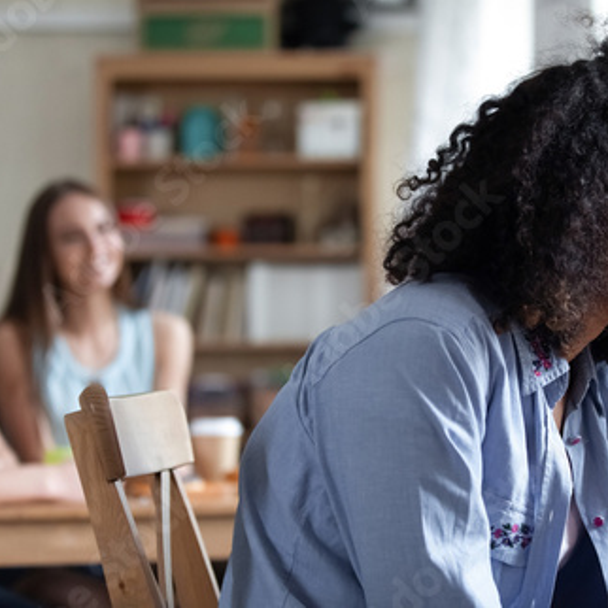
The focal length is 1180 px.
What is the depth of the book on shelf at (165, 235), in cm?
481.2
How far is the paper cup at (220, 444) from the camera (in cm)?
231.4
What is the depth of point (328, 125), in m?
4.805
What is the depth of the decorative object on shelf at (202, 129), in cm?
483.2
